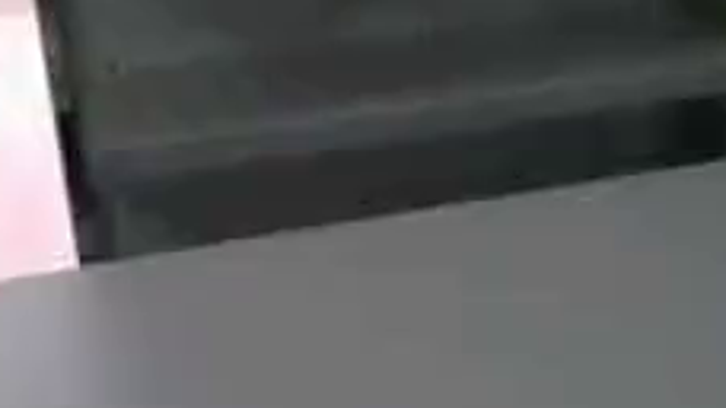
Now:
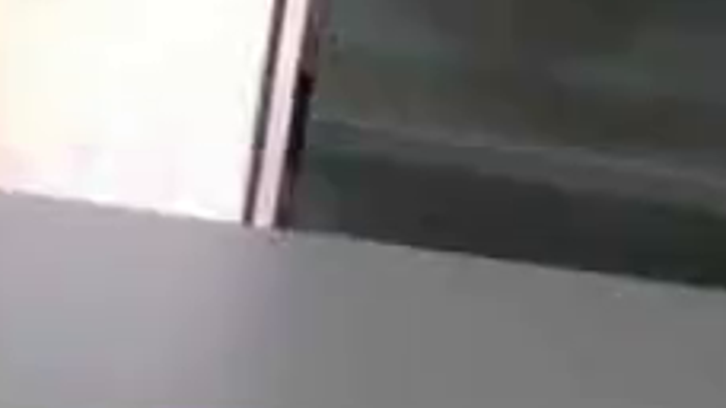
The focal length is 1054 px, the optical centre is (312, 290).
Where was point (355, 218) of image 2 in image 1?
[183, 234]
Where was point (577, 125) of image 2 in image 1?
[366, 80]
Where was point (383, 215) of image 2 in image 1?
[219, 224]
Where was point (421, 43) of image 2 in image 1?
[201, 46]
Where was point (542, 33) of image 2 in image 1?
[314, 2]
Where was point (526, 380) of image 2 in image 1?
[280, 351]
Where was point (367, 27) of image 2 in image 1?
[142, 47]
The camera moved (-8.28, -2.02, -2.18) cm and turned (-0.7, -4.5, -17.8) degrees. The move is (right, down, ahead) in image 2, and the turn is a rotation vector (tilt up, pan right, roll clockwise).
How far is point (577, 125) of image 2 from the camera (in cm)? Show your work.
Same point in image 1: (366, 80)
Lens distortion: small
Corrected for the turn = (366, 80) rotated by (0.7, 4.5, 17.8) degrees = (513, 104)
Disparity in x = 513 − 577 = -64 px
Pixels from centre = 513 − 312 = 201 px
Depth = (focal length × move right − pixels from centre × move ahead) / disparity = (1054 × (-8.28) − 201 × (-2.18)) / (-64) = (-8727.12 − (-438.18)) / (-64) = -8288.94 / (-64) = 129.5 cm
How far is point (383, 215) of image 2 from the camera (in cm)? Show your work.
Same point in image 1: (219, 224)
Lens distortion: small
Corrected for the turn = (219, 224) rotated by (0.7, 4.5, 17.8) degrees = (327, 199)
Disparity in x = 327 − 383 = -56 px
Pixels from centre = 327 − 312 = 15 px
Depth = (focal length × move right − pixels from centre × move ahead) / disparity = (1054 × (-8.28) − 15 × (-2.18)) / (-56) = (-8727.12 − (-32.7)) / (-56) = -8694.42 / (-56) = 155.3 cm
